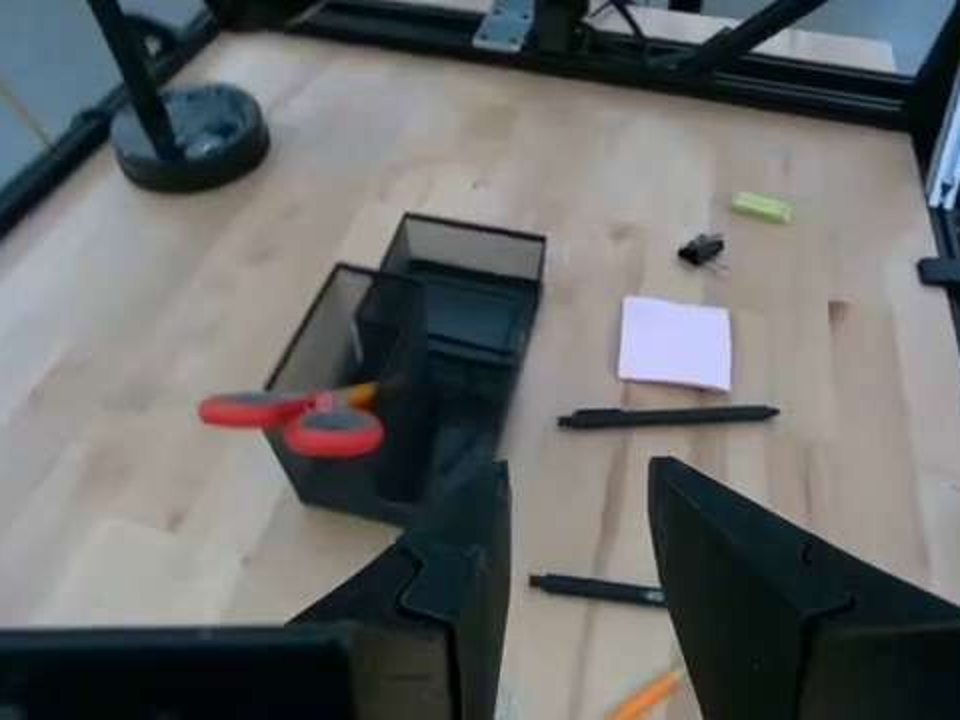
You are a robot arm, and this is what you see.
To bring the fingertips to the orange pencil, the gripper must move 0.061 meters to the right, 0.207 meters down and 0.151 meters forward.
